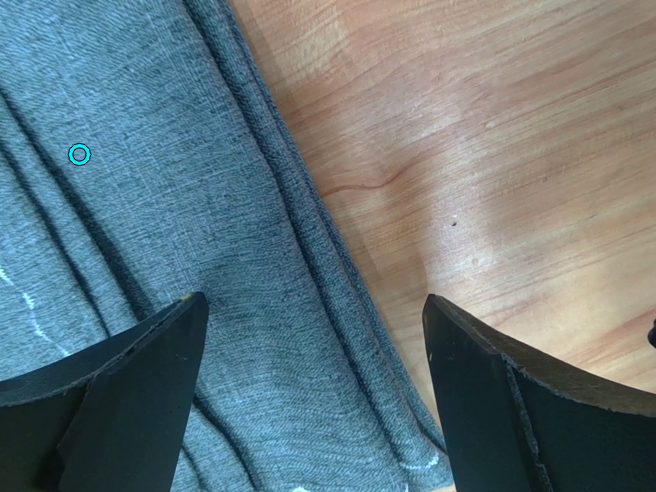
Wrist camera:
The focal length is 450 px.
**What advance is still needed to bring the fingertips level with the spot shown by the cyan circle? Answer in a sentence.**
The remaining forward travel before the fingers are even with the spot shown by the cyan circle is 3.2 cm.

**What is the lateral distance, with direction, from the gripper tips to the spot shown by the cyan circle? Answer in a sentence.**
In the left-right direction, the spot shown by the cyan circle is displaced from the claw by 7.5 cm to the left.

